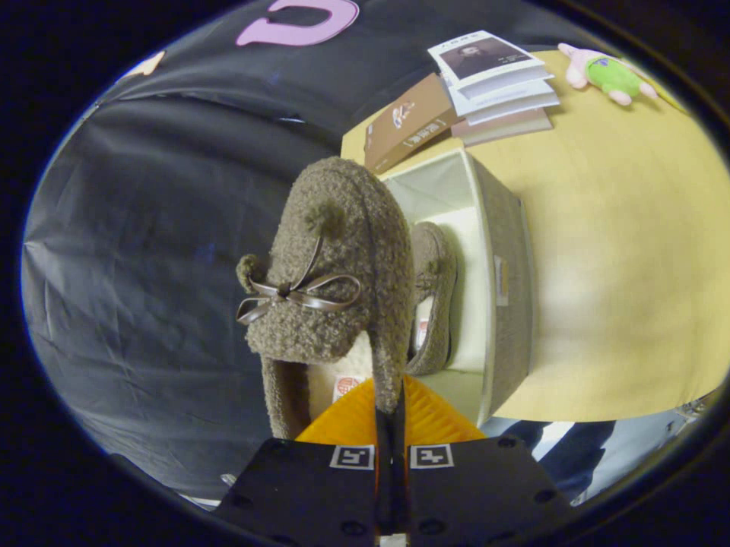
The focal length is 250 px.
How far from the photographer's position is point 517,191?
0.293 metres

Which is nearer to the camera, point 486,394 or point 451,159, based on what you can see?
point 486,394

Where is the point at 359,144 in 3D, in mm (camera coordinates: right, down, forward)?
(-28, -434, 642)

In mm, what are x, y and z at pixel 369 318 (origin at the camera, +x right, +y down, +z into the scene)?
(2, 23, 109)

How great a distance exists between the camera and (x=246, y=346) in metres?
0.612

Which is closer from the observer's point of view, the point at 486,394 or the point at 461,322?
the point at 486,394

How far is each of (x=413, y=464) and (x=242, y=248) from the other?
69.1cm

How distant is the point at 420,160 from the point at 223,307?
616mm

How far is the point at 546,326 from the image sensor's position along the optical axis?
245mm

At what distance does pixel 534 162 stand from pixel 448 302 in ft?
0.902

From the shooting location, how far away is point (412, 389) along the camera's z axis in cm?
11.4

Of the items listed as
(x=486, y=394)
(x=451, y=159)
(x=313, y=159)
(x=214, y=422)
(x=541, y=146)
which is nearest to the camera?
(x=486, y=394)

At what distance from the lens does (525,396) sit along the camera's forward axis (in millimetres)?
241

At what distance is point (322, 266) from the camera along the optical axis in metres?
0.113

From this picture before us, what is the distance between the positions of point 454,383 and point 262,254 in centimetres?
60.7

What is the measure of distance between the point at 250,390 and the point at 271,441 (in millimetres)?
699

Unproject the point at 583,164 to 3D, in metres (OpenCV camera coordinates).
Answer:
(0.287, -0.179, 0.205)

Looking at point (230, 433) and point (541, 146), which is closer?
point (541, 146)

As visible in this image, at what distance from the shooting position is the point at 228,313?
589 mm

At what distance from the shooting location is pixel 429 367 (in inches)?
11.42

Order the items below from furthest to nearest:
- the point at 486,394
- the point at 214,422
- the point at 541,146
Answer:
1. the point at 214,422
2. the point at 541,146
3. the point at 486,394

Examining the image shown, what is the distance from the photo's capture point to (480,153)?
1.117 ft

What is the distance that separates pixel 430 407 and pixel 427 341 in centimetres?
20.4
